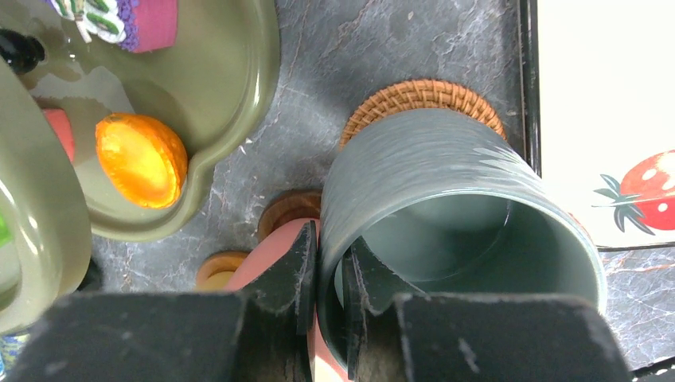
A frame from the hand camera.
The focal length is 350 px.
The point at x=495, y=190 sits 9.2 centimeters from the camera.
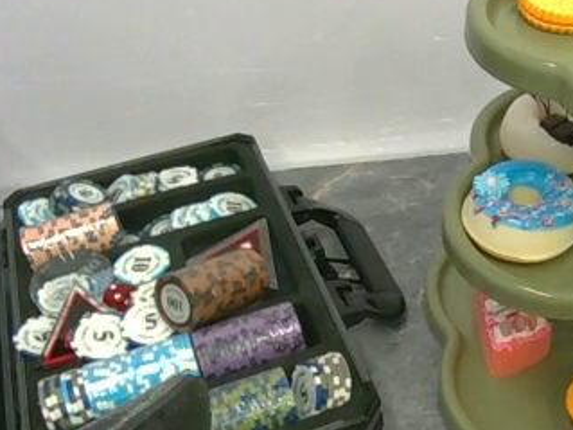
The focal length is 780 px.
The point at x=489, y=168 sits 47.9 centimeters from the camera.
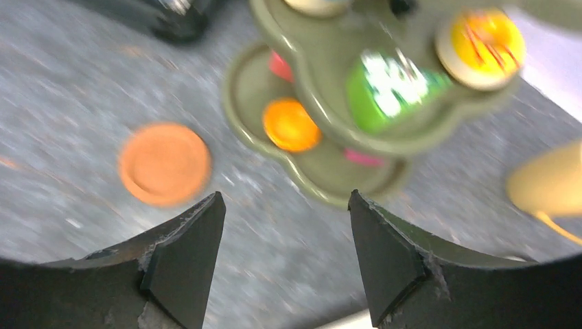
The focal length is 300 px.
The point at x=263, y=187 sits 32.7 centimeters from the camera.
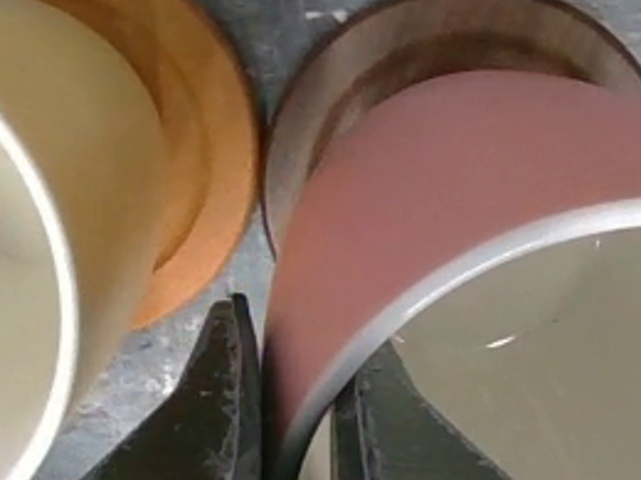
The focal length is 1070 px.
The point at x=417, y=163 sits 13.5 centimeters from the camera.
